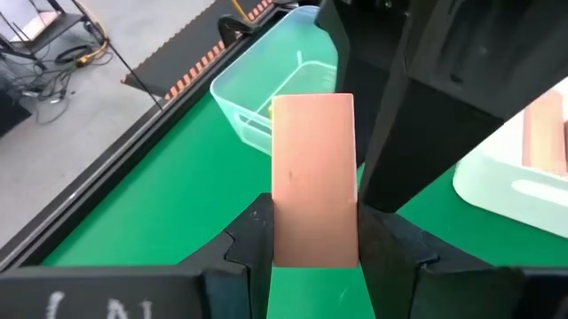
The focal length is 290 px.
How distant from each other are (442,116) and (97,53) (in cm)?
263.1

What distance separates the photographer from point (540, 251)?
24.7 cm

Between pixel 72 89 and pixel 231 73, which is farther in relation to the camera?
pixel 72 89

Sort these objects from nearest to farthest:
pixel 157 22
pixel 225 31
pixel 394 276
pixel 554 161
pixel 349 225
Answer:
pixel 394 276 → pixel 349 225 → pixel 554 161 → pixel 225 31 → pixel 157 22

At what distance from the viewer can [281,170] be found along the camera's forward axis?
0.336 feet

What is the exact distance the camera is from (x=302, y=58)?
16.69 inches

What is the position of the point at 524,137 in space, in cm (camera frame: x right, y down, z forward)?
(25.4, -2.6, 30.2)

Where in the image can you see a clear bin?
[265,89]

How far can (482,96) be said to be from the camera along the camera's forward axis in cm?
6.8

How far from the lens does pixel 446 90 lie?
68 millimetres

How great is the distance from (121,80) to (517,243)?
2.215 metres

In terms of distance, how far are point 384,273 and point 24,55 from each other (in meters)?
2.774

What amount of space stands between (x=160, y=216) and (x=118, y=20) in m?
2.748

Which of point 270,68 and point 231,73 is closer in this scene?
point 231,73

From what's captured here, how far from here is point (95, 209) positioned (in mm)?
341

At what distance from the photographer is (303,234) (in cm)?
9.9

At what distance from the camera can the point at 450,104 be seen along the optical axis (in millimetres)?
69

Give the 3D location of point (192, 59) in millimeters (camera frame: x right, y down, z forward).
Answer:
(-635, -692, 1928)
